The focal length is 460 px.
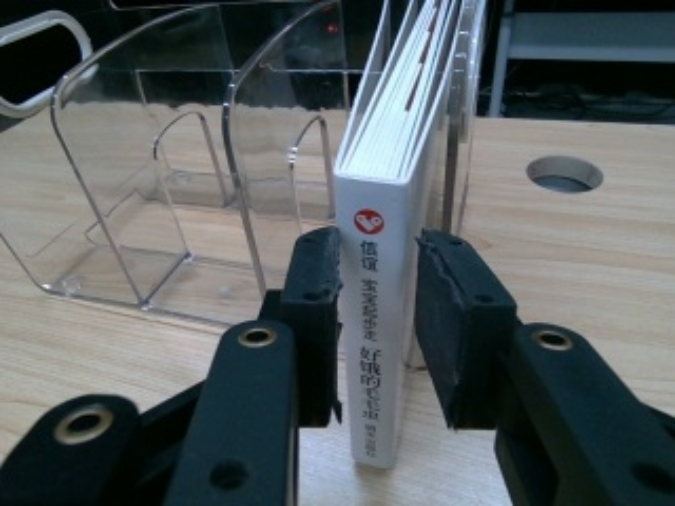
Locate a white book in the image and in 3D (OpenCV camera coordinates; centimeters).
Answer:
(391, 159), at (1.1, -1.9, 9.1)

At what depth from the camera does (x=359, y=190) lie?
3.48 inches

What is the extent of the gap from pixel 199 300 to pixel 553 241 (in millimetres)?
208

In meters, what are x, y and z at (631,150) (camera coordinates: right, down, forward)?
(0.217, -0.076, 0.335)

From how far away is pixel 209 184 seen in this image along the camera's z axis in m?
0.351

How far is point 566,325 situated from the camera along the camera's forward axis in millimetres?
222

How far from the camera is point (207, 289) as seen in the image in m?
0.264

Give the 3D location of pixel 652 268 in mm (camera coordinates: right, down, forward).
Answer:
(170, 8, 244)

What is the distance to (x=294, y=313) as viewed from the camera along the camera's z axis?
7.5 centimetres

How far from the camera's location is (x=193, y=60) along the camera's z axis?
0.269m

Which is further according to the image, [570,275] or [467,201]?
[467,201]

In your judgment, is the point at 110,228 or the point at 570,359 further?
the point at 110,228

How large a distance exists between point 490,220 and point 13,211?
0.277m

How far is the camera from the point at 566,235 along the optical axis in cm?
27.2

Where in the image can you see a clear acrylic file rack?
(106, 159)

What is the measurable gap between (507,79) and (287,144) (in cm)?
194.0

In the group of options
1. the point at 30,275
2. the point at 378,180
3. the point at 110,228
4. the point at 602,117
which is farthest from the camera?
the point at 602,117

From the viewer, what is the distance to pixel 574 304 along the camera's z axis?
23.1cm

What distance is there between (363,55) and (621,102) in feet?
6.476
